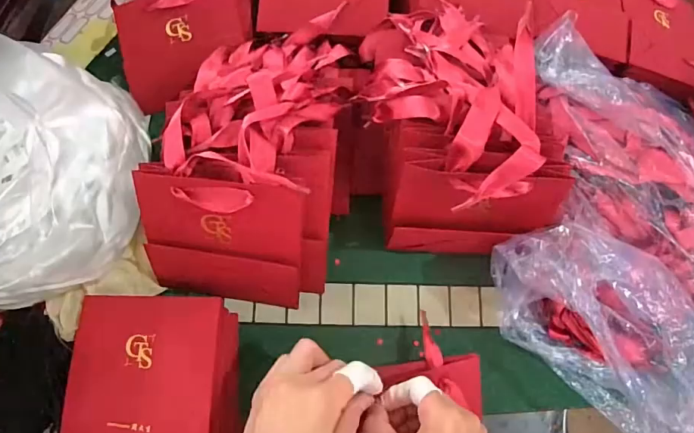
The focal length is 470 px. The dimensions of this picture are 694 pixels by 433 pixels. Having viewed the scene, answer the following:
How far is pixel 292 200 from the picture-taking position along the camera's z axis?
13.90 inches

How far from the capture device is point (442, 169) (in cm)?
34.8

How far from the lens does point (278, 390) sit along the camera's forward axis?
29.6cm

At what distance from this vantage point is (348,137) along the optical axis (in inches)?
18.39

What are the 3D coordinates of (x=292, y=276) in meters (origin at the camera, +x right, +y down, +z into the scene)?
(-0.047, 0.051, 0.400)

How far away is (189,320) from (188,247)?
0.207ft

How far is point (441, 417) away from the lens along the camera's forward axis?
0.297 meters

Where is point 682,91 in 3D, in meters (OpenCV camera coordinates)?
(0.466, -0.196, 0.517)

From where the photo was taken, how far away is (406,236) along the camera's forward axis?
40.6cm

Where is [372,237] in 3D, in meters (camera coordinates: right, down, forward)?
(0.024, 0.021, 0.454)

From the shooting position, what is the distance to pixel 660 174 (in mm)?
392

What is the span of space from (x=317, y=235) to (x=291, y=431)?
6.74 inches

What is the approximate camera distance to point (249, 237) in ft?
1.238

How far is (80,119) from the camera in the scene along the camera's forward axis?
12.98 inches

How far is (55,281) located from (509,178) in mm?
353
